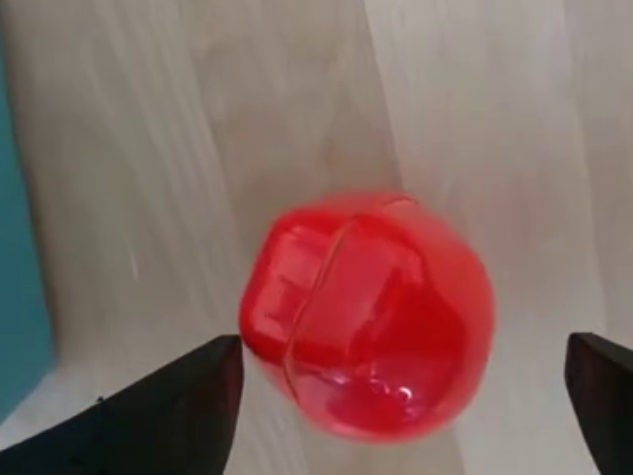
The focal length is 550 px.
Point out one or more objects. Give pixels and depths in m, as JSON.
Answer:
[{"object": "red ball", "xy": [367, 318], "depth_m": 0.099}]

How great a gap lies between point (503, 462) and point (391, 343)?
0.281 feet

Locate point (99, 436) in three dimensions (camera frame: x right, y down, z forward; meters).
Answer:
(-0.026, 0.024, 0.065)

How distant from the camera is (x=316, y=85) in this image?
0.470ft

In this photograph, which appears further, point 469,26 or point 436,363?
point 469,26

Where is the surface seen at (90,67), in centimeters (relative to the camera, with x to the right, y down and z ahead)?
(-6.0, -4.6, 15.3)

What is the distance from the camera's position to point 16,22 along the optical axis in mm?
154

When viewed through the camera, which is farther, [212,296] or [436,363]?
[212,296]

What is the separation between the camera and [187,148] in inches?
6.03

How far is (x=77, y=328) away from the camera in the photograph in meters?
0.172

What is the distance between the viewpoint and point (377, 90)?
14.1cm

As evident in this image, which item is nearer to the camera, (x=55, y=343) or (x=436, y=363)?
(x=436, y=363)

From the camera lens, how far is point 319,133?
146mm

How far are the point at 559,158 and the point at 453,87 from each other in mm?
32

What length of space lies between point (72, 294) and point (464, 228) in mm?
117

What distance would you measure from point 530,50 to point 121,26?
0.343 ft

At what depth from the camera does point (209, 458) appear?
0.087 meters

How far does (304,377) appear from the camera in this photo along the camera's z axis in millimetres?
102
